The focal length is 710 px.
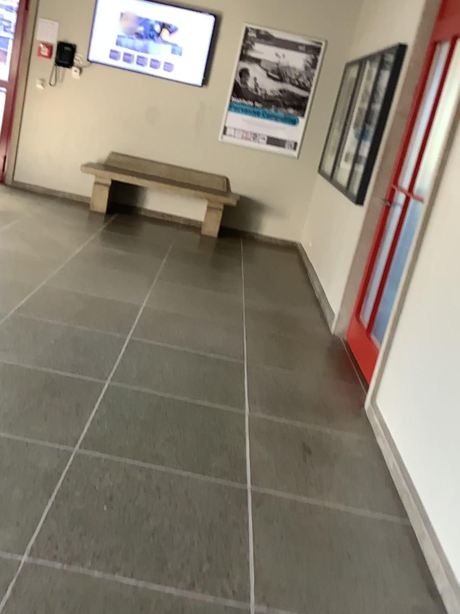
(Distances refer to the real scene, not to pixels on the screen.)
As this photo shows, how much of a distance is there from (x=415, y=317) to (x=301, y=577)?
4.79 ft

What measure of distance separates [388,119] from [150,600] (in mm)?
3780

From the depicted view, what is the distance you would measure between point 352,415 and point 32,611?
2.17 meters

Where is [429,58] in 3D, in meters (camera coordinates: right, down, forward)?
(1.18, -1.47, 4.24)

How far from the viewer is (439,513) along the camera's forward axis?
2.64 m

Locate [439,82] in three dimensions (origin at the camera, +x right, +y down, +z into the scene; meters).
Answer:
(1.18, -1.26, 4.01)

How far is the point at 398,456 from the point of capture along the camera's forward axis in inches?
126

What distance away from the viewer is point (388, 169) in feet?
15.3

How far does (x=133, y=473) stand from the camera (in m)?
2.71

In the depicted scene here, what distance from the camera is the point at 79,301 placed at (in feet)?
14.8

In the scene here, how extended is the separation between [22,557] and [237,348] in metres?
2.39

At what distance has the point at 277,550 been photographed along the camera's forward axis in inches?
96.9

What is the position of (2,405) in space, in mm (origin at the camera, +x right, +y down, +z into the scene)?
(-952, 411, 2968)

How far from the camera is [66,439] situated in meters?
2.83

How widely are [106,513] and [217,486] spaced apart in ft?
1.65

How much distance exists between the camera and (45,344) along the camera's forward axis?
12.2 ft

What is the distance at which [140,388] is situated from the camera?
347cm
